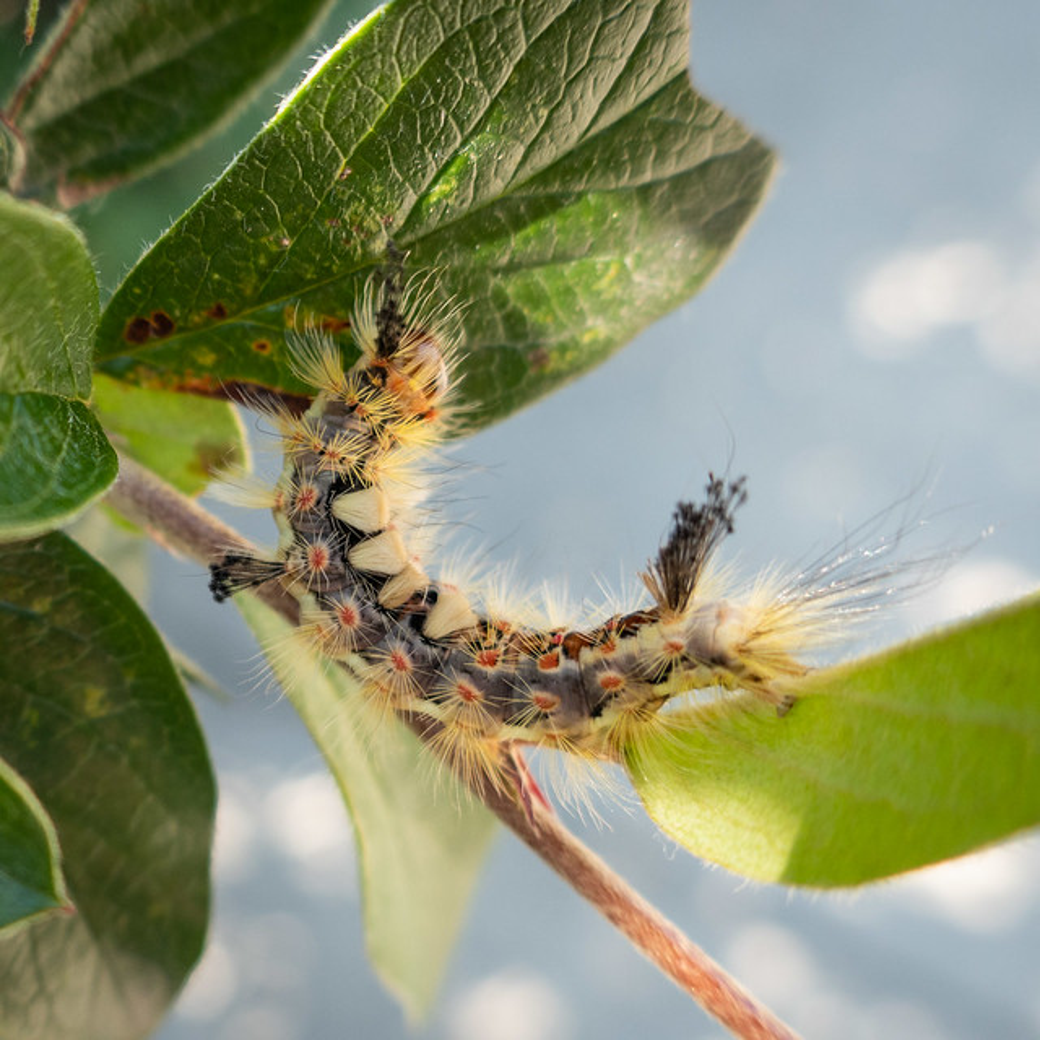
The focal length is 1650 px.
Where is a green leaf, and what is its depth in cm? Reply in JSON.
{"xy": [389, 821], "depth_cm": 7.0}
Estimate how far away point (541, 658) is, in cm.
6.2
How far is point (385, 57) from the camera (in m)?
0.05
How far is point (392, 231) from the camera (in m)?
0.06
